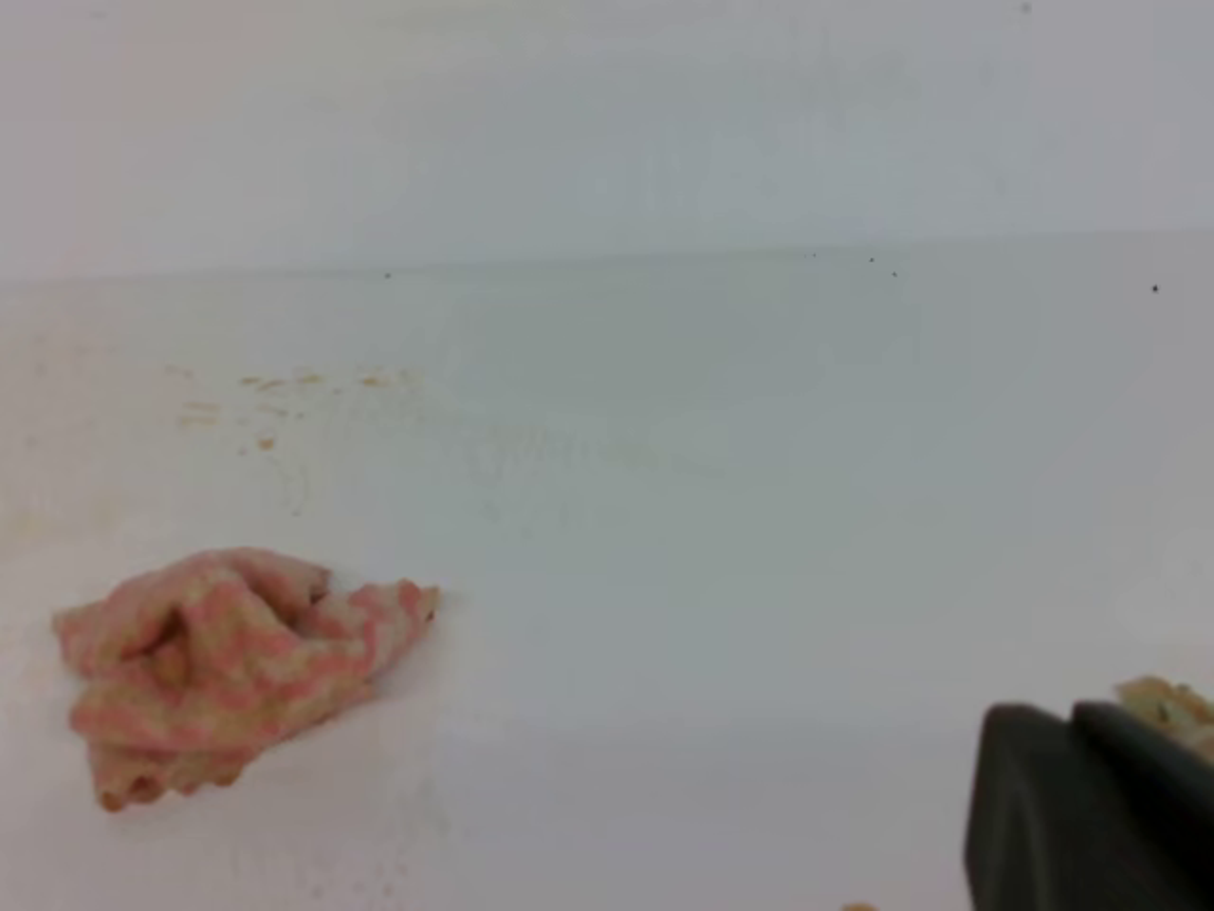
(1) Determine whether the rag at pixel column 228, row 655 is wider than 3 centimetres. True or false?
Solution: True
